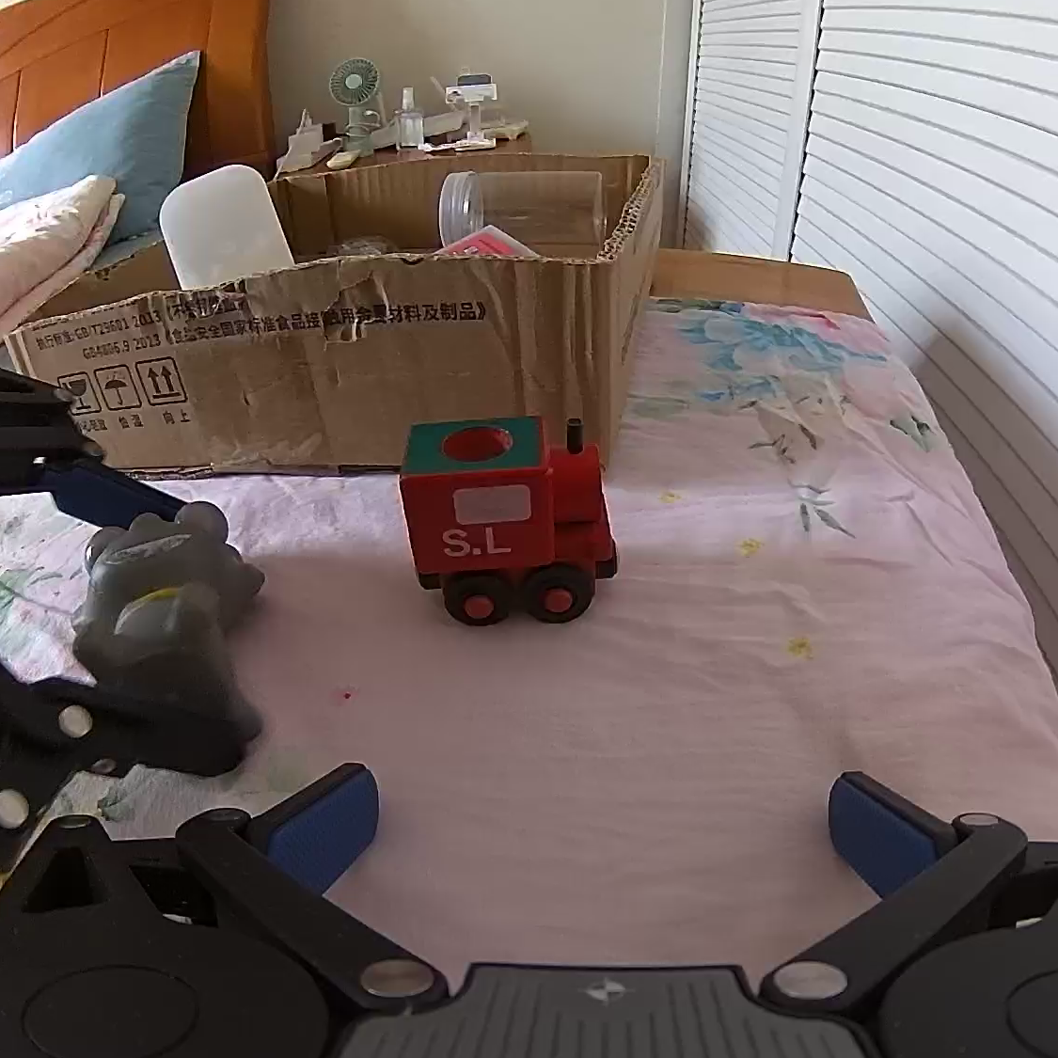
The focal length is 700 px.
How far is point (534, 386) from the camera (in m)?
0.20
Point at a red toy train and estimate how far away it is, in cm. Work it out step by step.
Location: (506, 514)
Edge pixels: (408, 529), (606, 514)
Apparent span = √((606 - 408)² + (529 - 514)²) = 199 px
Real span ≈ 4.9 cm
Distance = focal length · real span / apparent span = 700 · 4.9 / 199 = 17.2 cm
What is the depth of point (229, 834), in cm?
8.2
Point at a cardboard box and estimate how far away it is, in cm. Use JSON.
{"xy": [312, 366], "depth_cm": 20.3}
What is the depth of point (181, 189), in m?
0.19
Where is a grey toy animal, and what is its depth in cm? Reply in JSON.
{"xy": [166, 586], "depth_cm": 15.0}
